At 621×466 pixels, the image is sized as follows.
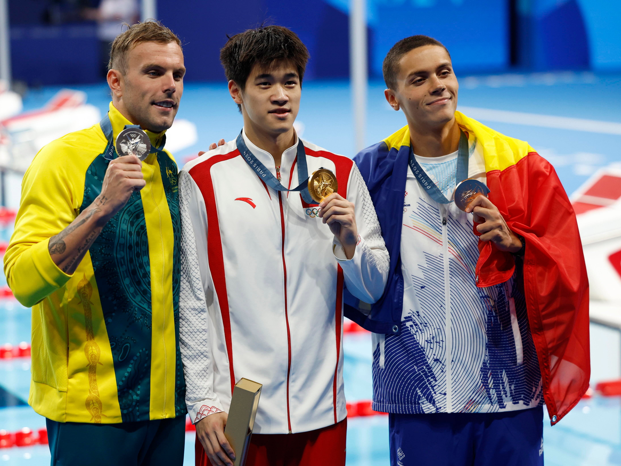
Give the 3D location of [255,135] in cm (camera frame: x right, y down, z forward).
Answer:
(-16, -29, 478)

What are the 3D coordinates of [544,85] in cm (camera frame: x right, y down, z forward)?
(639, -404, 4490)

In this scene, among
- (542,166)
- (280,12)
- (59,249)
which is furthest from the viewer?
(280,12)

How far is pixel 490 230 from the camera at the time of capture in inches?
186

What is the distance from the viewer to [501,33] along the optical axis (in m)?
55.6

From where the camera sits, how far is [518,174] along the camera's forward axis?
491 cm

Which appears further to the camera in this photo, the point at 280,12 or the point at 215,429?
the point at 280,12

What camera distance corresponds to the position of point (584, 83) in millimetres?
44149

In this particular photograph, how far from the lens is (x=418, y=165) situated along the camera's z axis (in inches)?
200

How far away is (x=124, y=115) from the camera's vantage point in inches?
188

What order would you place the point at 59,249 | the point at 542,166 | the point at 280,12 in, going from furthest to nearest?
the point at 280,12
the point at 542,166
the point at 59,249

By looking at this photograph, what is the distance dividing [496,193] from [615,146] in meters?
19.7

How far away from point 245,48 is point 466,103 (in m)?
32.0

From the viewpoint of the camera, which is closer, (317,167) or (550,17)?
(317,167)

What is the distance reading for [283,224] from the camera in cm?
468

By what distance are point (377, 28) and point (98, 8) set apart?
8.78 m

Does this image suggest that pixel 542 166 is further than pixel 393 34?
No

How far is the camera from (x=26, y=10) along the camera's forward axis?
167ft

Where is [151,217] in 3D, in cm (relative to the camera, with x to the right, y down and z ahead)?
(-45, -4, 463)

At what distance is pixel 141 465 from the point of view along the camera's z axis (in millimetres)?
4727

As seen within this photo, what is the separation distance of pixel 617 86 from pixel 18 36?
17329mm

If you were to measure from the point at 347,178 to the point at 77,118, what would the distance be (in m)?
16.9

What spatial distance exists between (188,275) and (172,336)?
7.4 inches
